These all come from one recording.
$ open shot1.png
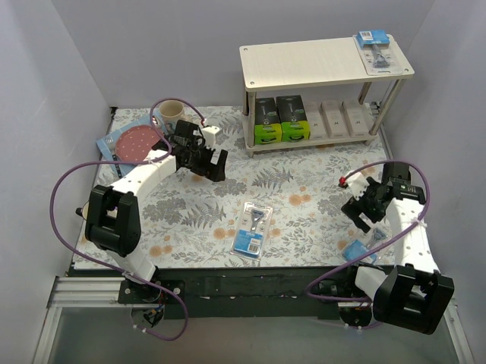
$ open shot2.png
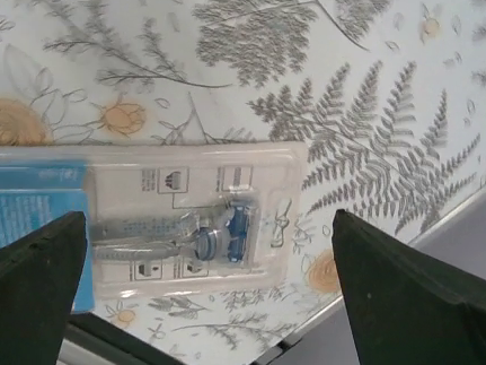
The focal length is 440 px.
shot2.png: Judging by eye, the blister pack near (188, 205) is 24.9 centimetres from the camera.
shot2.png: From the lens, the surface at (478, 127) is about 27.4 centimetres away.
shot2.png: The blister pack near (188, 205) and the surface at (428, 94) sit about 14.7 centimetres from each other.
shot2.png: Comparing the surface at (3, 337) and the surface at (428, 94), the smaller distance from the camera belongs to the surface at (3, 337).
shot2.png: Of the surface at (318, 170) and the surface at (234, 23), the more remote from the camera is the surface at (318, 170).
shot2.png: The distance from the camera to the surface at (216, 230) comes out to 26.4 centimetres.
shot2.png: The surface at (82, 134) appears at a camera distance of 21.1 centimetres.
